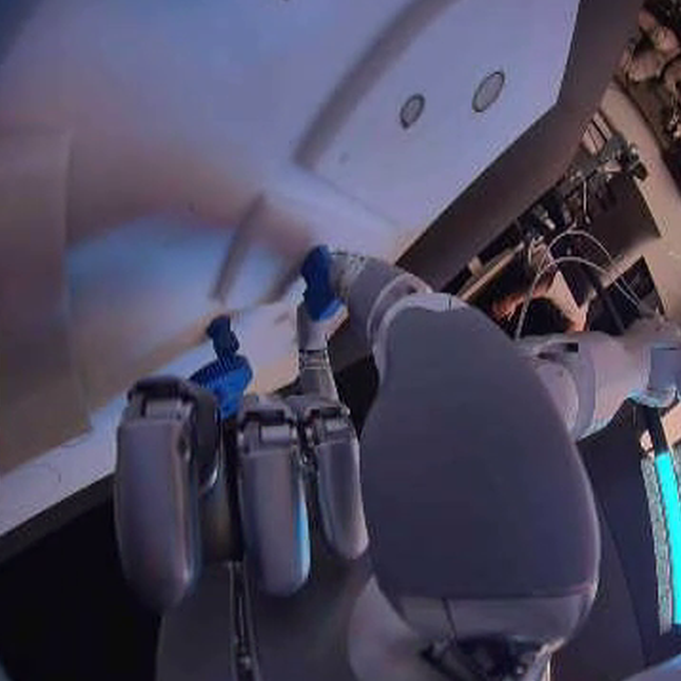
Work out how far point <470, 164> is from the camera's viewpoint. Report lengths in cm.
About 15.4 centimeters.
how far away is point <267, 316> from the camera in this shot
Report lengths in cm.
About 16.8 centimeters.
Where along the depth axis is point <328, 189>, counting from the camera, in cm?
About 10.8 centimeters from the camera.
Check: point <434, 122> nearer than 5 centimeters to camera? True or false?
false
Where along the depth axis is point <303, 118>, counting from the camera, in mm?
It's about 75 millimeters away.
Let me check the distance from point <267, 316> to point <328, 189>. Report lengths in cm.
About 8.4 centimeters.
